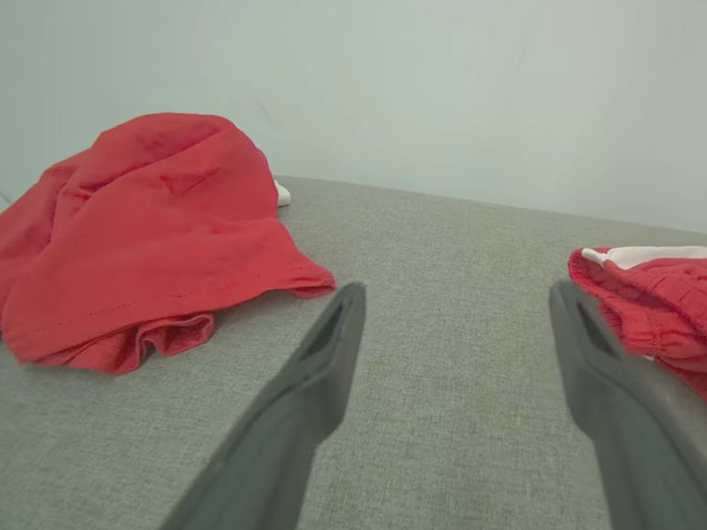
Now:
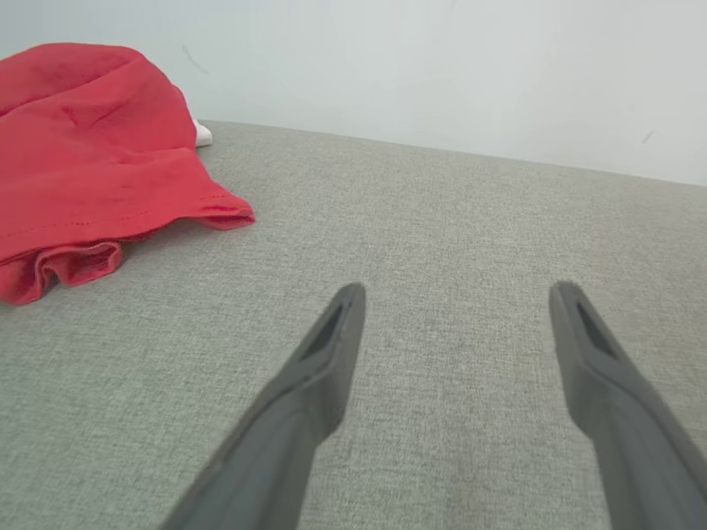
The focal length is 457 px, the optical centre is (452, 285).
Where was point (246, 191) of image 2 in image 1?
[325, 256]
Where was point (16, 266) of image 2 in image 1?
[119, 338]
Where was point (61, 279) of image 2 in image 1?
[158, 349]
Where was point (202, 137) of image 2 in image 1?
[282, 199]
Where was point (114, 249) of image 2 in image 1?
[209, 320]
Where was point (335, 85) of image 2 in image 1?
[400, 139]
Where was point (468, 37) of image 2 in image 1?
[533, 94]
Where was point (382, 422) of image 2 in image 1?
[472, 520]
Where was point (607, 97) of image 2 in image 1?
[672, 150]
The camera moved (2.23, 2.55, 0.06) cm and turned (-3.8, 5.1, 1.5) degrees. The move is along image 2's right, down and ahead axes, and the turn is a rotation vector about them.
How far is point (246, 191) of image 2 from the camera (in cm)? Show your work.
Match in image 1: (325, 256)
Lens distortion: small
With the camera's turn undone = (325, 256) rotated by (3.8, -5.1, -1.5) degrees = (278, 228)
Disparity in y = 228 − 191 = 37 px
Pixels from centre = 228 − 285 = -57 px
Depth = (focal length × move down − pixels from centre × move ahead) ÷ disparity = (457 × 2.55 − (-57) × 0.06) ÷ 37 = (1165.35 − (-3.42)) ÷ 37 = 1168.77 ÷ 37 = 31.6 cm
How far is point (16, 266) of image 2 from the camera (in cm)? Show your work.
Match in image 1: (119, 338)
Lens distortion: too large to triangulate
Depth by eye ≈ 20.4 cm
